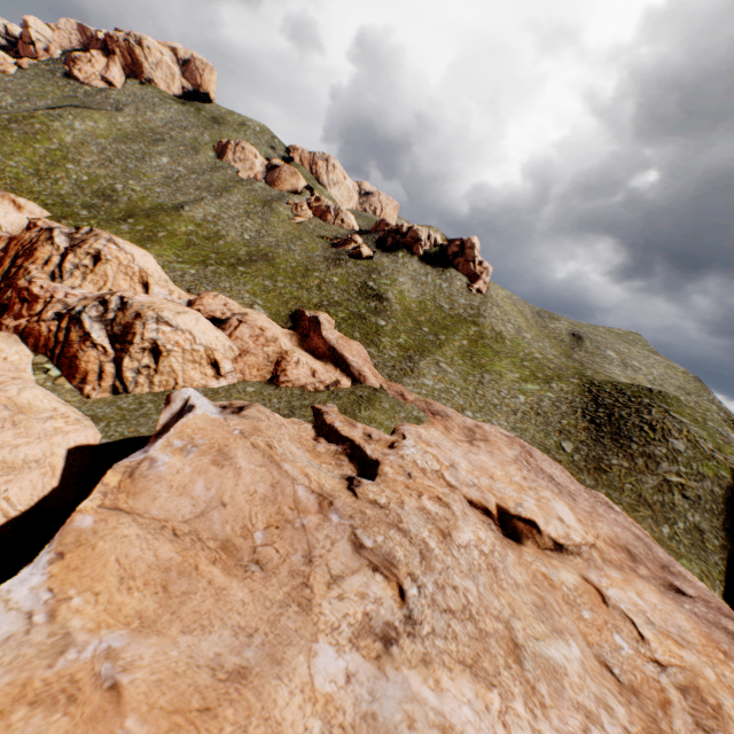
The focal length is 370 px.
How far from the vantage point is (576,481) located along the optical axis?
32406mm

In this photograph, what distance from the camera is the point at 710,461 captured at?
35781 millimetres

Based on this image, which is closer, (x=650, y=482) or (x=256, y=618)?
(x=256, y=618)

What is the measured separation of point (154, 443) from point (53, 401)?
12.2m

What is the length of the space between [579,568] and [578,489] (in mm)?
9230

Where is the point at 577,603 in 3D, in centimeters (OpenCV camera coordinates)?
(1138, 1281, 1984)

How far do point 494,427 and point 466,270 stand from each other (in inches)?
1750

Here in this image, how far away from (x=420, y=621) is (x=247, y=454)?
11.1 meters

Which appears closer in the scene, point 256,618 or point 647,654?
point 256,618

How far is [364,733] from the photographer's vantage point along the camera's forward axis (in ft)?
35.0

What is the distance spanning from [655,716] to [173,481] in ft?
75.0

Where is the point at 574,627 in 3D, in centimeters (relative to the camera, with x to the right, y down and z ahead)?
(1023, 1290, 1814)

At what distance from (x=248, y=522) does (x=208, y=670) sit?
6.57m

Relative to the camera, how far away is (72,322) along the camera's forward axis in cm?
2948

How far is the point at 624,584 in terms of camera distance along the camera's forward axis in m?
22.2

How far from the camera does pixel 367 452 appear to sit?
24.5 metres

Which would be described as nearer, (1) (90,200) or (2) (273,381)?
(2) (273,381)

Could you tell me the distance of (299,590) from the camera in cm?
1425

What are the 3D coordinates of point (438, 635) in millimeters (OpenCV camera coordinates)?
(2748, 10311, 14070)

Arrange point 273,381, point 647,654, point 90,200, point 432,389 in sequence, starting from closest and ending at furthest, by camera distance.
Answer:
point 647,654
point 273,381
point 432,389
point 90,200

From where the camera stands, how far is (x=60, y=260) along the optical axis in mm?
37438

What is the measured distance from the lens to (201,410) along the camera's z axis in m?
21.9

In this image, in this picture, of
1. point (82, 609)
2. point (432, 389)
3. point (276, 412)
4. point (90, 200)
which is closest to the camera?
point (82, 609)
